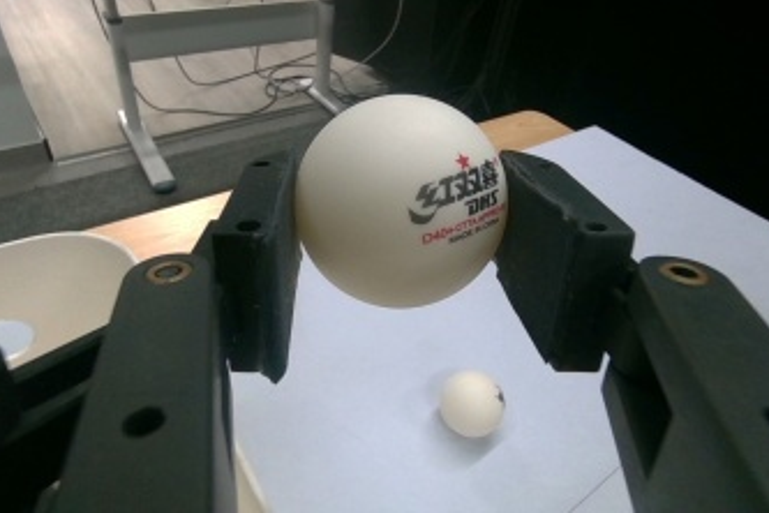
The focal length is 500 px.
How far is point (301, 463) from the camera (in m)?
0.288
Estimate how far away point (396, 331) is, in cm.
37.4
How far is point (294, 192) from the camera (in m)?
0.109
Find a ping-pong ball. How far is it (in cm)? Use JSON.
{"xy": [400, 213], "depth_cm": 9.6}
